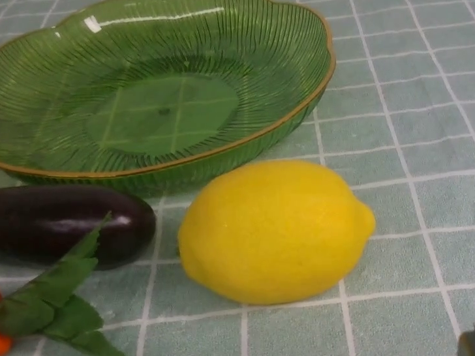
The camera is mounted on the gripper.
**Question:** How wide do my fingers need to spread to hold the lemon at 275,232? [m]
**Answer:** 0.090 meters.

**Question:** Camera-to-lemon at 275,232 range? [m]
**Answer:** 0.249 meters.

